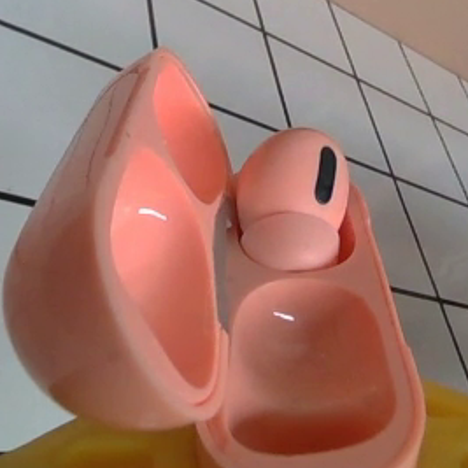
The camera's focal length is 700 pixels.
If the salmon-pink charging case seen at (305, 402) were dragged vertically to the bottom of the photo, would the bottom-right quarter contain it? Answer in JSON. Answer: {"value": "yes"}
Which side of the lid seen at (111, 293), left or right, should a spoon go if it must sit between the lid seen at (111, 293) and the pink earbud seen at (293, 184) in the picture? Answer in JSON. Answer: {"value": "right"}
If each half of the frame held a separate inventory, which half's inventory, right or left, would be missing the lid seen at (111, 293)? Answer in JSON. Answer: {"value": "right"}
If the pink earbud seen at (293, 184) were picked up and set down right beside the lid seen at (111, 293), would it have moved mostly away from the camera or toward the camera? Answer in JSON. Answer: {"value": "toward the camera"}
Say someone nudges the salmon-pink charging case seen at (305, 402) straight toward the middle of the picture. Would it slide right or left? Answer in JSON. Answer: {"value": "left"}
